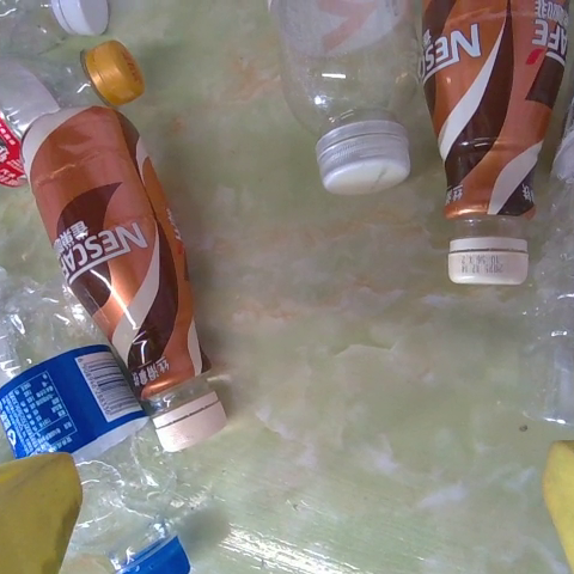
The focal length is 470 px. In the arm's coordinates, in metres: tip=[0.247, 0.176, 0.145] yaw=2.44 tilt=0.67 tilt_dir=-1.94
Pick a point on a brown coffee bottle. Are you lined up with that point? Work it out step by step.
Brown coffee bottle: pixel (124, 263)
Spot straight below the gripper: (378, 416)
Error right in the image: about -0.101 m
Error up in the image: about 0.069 m
Image right, in the arm's axes = (cos(yaw), sin(yaw)) = (cos(2.44), sin(2.44)) = (-0.764, 0.645)
Image up, in the arm's axes = (-sin(yaw), cos(yaw)) = (-0.645, -0.764)
Move = error right * image right + error up * image up = -0.101 * (-0.764, 0.645) + 0.069 * (-0.645, -0.764) = (0.033, -0.118) m
Target = tip + move = (0.247, 0.176) + (0.033, -0.118) = (0.280, 0.058) m
Length of the move = sqrt(0.033^2 + (-0.118)^2) = 0.123 m
Lined up (within 0.02 m)? 0.123 >= 0.02, so no
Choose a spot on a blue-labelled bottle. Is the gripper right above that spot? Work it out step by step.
Blue-labelled bottle: pixel (65, 401)
Spot straight below the gripper: (378, 416)
Error right in the image: about -0.128 m
Error up in the image: about 0.011 m
Image right, in the arm's axes = (cos(yaw), sin(yaw)) = (cos(2.44), sin(2.44)) = (-0.764, 0.645)
Image up, in the arm's axes = (-sin(yaw), cos(yaw)) = (-0.645, -0.764)
Move = error right * image right + error up * image up = -0.128 * (-0.764, 0.645) + 0.011 * (-0.645, -0.764) = (0.091, -0.091) m
Target = tip + move = (0.247, 0.176) + (0.091, -0.091) = (0.338, 0.085) m
Length of the move = sqrt(0.091^2 + (-0.091)^2) = 0.129 m
Lined up (within 0.02 m)? 0.129 >= 0.02, so no
